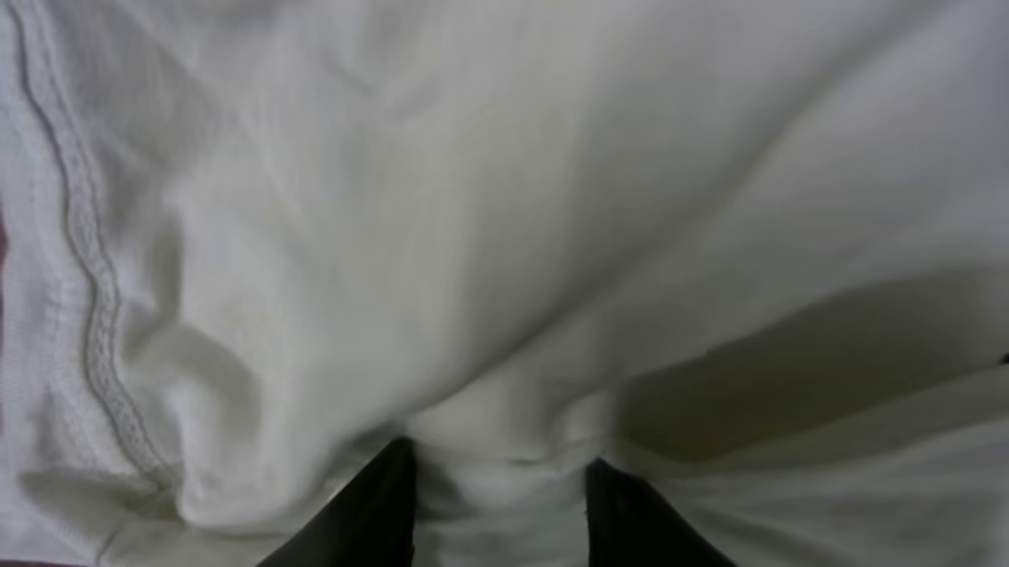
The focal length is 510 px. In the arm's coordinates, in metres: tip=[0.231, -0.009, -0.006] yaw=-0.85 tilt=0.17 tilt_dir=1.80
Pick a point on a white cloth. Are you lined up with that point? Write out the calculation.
White cloth: pixel (415, 218)
Where the gripper would land: (505, 446)
Offset right in the image ≈ -0.017 m
Offset up in the image ≈ 0.044 m
Image right, in the arm's axes = (cos(yaw), sin(yaw)) = (cos(-0.85), sin(-0.85)) = (0.660, -0.751)
Image up, in the arm's axes = (-sin(yaw), cos(yaw)) = (0.751, 0.660)
Move = offset right × image right + offset up × image up = -0.017 × (0.660, -0.751) + 0.044 × (0.751, 0.660) = (0.022, 0.042) m
Goal = tip + move = (0.231, -0.009) + (0.022, 0.042) = (0.253, 0.033) m
Distance to move = √(0.022² + 0.042²) = 0.047 m
Lined up (within 0.02 m)? 0.047 ≥ 0.02, so no
